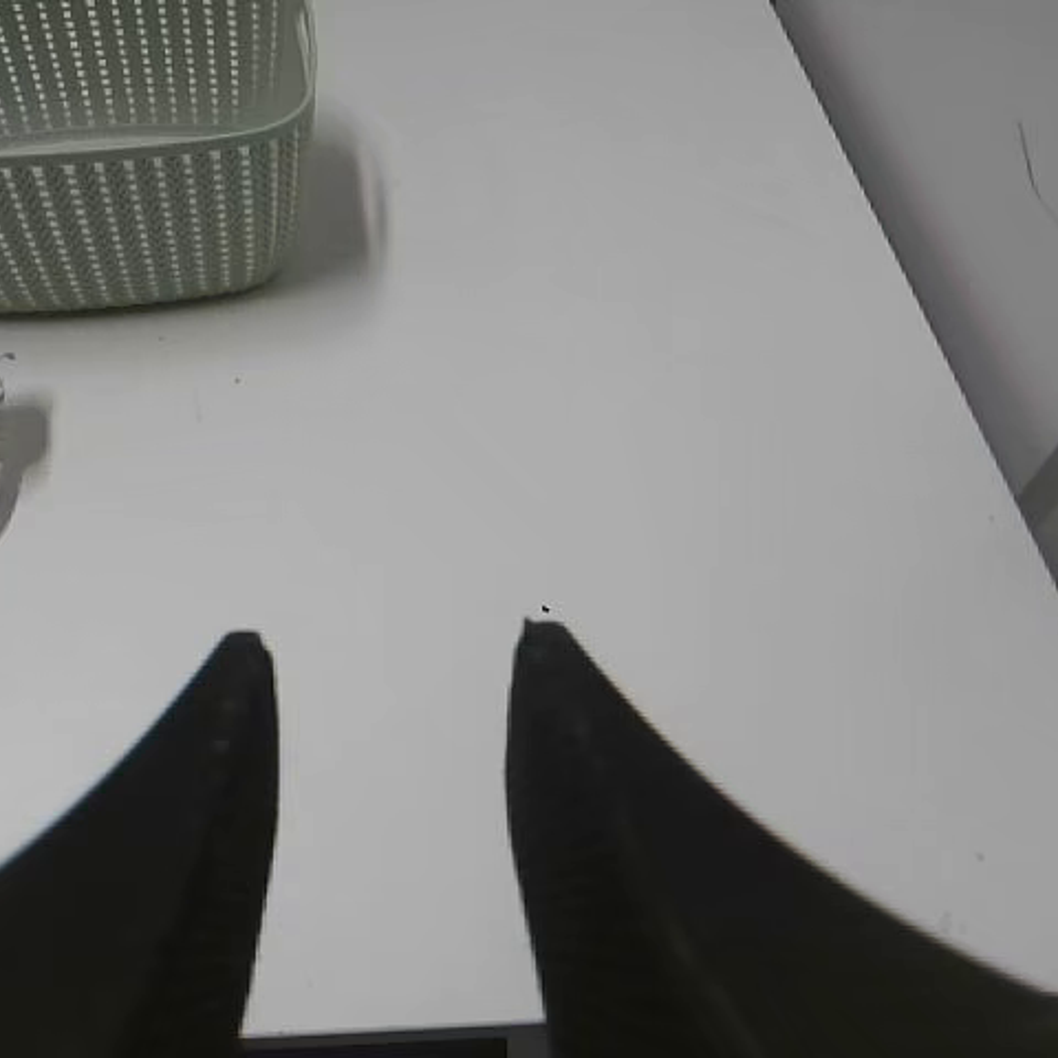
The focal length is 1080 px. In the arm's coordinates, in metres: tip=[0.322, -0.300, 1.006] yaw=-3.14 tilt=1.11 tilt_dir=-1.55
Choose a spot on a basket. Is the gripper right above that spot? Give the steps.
Basket: at (20, 155)
Spot straight below the gripper: below the image
Error right in the image: about -0.136 m
Error up in the image: about 0.285 m
Image right, in the arm's axes = (cos(yaw), sin(yaw)) = (cos(-3.14), sin(-3.14)) = (-1.000, -0.002)
Image up, in the arm's axes = (-sin(yaw), cos(yaw)) = (0.002, -1.000)
Move = error right * image right + error up * image up = -0.136 * (-1.000, -0.002) + 0.285 * (0.002, -1.000) = (0.137, -0.285) m
Target = tip + move = (0.322, -0.300) + (0.137, -0.285) = (0.459, -0.585) m
Distance to move = sqrt(0.137^2 + (-0.285)^2) = 0.316 m
Lined up (within 0.02 m)? 0.316 >= 0.02, so no
